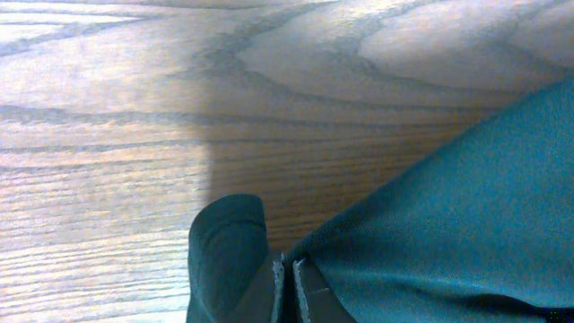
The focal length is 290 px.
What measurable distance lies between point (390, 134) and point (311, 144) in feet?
0.186

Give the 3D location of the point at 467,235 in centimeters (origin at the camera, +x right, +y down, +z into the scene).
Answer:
(13.4, 5.5, 21.7)

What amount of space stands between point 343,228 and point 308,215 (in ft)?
0.088

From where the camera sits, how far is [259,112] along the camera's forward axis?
202 millimetres

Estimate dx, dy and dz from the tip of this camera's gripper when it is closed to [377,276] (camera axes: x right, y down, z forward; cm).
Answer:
(6.2, 4.7, 10.8)

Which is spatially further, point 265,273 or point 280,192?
point 280,192

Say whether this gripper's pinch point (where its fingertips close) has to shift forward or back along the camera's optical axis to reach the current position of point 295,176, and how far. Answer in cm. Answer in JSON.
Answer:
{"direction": "forward", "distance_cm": 10.7}

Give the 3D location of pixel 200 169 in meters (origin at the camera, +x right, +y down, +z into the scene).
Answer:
(-0.061, 0.005, 0.199)

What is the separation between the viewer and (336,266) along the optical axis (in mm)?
199

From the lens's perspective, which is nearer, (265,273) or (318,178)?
(265,273)

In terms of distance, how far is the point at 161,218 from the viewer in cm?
19.7

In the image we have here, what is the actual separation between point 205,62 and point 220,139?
0.177 ft

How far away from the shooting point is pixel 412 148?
207 mm

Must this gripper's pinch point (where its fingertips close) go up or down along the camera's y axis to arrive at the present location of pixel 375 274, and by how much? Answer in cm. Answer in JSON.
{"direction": "down", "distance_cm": 4.5}

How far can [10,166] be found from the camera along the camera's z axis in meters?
0.192

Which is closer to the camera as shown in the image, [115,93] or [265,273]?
[265,273]

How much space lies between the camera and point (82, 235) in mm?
194

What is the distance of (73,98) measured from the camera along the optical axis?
0.639 ft

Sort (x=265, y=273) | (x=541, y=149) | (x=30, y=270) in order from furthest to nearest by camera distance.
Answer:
(x=541, y=149)
(x=30, y=270)
(x=265, y=273)

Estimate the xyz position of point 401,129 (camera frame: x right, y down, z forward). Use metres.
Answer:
(0.079, -0.023, 0.207)

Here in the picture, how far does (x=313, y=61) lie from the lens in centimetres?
20.4

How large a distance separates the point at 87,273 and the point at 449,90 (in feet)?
0.926

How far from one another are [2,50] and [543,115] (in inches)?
15.07

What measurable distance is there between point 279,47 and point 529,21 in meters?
0.186

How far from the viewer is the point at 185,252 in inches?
7.80

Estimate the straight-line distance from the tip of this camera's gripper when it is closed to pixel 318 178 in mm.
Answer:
112

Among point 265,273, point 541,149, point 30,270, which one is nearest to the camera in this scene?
point 265,273
